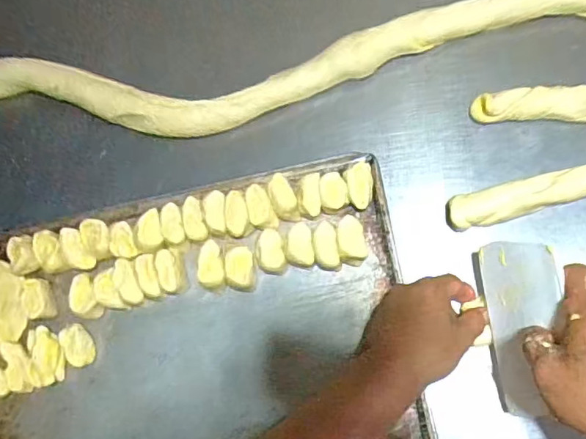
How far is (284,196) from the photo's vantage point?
0.525m

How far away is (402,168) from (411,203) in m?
0.038

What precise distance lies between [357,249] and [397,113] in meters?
0.156

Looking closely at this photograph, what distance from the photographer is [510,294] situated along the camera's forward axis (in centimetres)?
43.1

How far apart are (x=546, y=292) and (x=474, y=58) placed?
29.3 centimetres

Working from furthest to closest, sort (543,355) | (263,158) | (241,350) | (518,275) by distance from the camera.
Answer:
(263,158), (241,350), (518,275), (543,355)

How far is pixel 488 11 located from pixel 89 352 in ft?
1.738

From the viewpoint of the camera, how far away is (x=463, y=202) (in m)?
0.498

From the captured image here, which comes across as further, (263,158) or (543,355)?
(263,158)

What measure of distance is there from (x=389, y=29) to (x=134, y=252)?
13.73 inches

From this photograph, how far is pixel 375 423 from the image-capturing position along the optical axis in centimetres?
36.0

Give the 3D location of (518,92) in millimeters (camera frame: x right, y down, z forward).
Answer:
(223, -124, 518)

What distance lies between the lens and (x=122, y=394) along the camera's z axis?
52.6 centimetres

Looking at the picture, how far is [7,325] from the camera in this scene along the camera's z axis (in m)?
0.563

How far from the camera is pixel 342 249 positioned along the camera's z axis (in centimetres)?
50.3

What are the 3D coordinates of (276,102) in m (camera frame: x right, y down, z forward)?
(-0.014, -0.119, 0.570)

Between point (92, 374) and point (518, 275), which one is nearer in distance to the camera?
point (518, 275)

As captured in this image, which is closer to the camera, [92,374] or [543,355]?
[543,355]

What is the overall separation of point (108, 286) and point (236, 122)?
210 mm

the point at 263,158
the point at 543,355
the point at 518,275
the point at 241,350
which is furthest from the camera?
the point at 263,158

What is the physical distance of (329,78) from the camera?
0.569 meters

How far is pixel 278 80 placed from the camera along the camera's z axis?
56.8cm

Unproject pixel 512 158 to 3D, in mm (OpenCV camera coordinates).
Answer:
(225, -62, 532)
